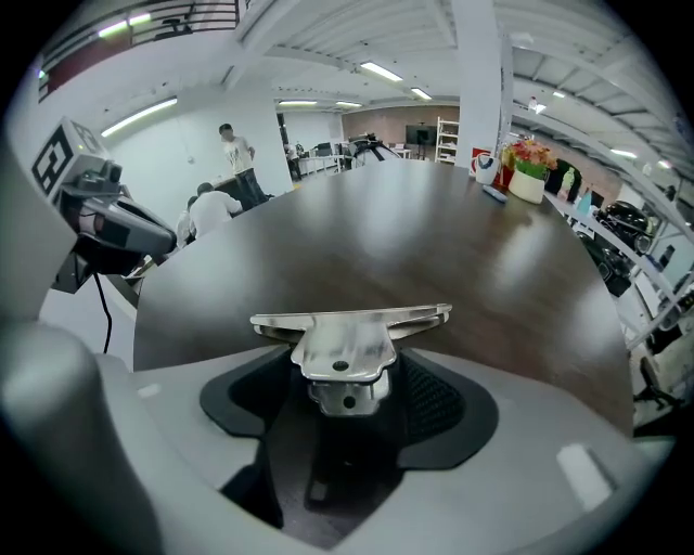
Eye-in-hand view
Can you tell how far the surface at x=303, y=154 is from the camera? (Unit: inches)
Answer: 171.4 inches or so.
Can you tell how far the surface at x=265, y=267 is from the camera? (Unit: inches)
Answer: 7.6 inches or so.
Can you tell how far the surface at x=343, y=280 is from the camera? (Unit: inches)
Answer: 6.4 inches or so.
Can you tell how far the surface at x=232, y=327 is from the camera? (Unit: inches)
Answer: 5.3 inches or so.
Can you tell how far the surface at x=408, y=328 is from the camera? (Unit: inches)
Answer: 3.9 inches or so.
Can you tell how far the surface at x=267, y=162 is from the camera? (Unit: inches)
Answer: 110.5 inches or so.
